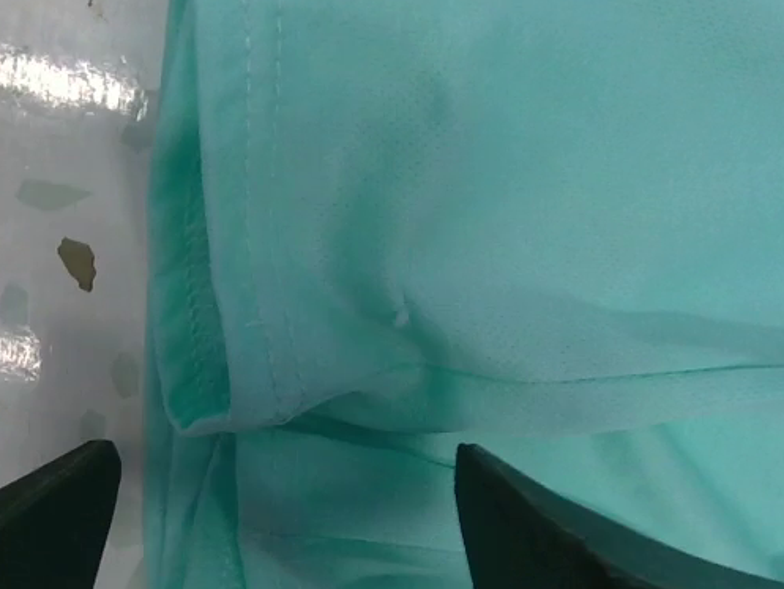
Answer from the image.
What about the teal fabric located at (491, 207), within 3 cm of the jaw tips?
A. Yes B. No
B.
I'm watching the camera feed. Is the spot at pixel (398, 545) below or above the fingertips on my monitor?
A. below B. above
A.
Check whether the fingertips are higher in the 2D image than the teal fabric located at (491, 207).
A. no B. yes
A.
